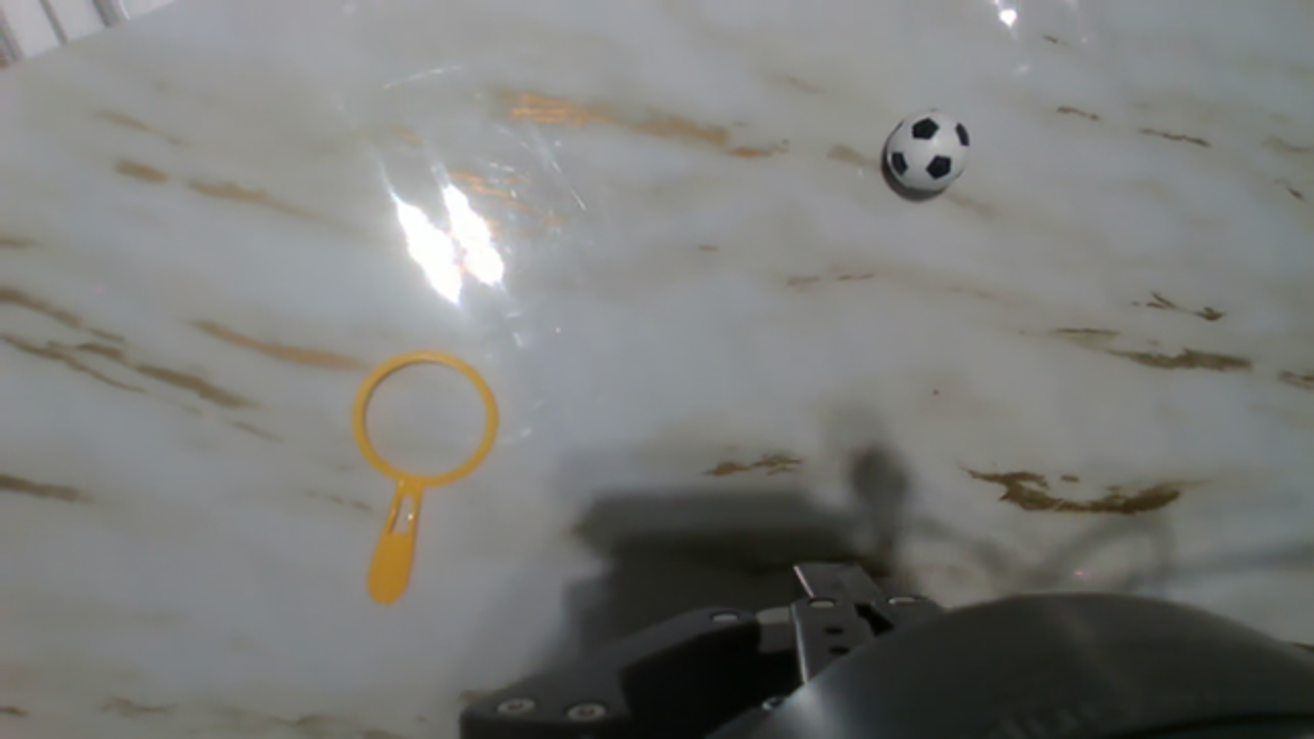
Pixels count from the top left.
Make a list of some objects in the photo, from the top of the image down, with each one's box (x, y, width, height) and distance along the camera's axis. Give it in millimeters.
small soccer ball: [885, 109, 84, 84]; 405 mm
yellow magnifying glass: [353, 351, 146, 253]; 406 mm

